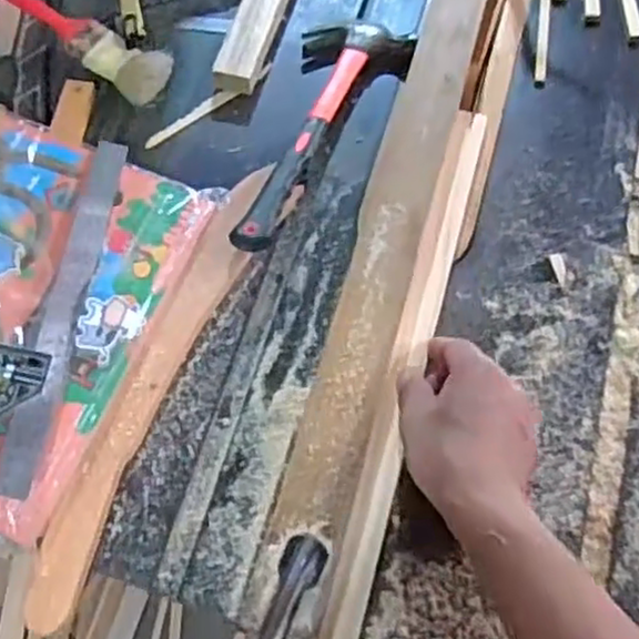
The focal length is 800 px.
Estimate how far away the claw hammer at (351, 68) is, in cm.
68.0
